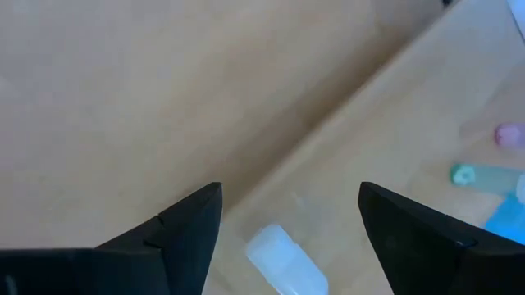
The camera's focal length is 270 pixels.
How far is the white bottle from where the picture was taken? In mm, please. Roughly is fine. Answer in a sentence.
I'd say 187 millimetres.
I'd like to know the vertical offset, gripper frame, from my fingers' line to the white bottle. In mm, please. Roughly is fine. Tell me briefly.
89 millimetres down in the wrist view.
